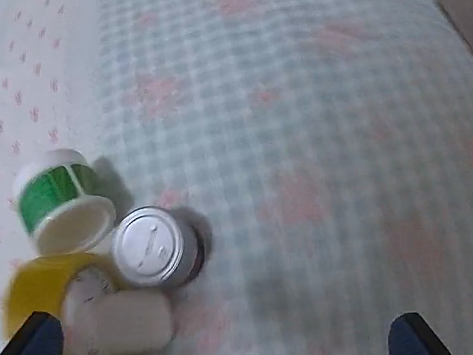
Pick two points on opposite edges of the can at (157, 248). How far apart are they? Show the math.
Actual span ≈ 5.2 cm
Edge pixels: (155, 289), (161, 208)
Span in the image = √((161 − 155)² + (289 − 208)²) = 81 px
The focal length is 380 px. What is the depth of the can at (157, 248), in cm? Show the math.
Depth = focal length × actual span / span in the image = 380 × 5.2 / 81 = 24.4 cm
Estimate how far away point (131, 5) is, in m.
0.369
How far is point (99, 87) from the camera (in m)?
0.340
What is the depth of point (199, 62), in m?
0.323
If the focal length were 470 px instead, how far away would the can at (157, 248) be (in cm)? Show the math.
Depth = focal length × actual span / span in the image = 470 × 5.2 / 81 = 30.2 cm
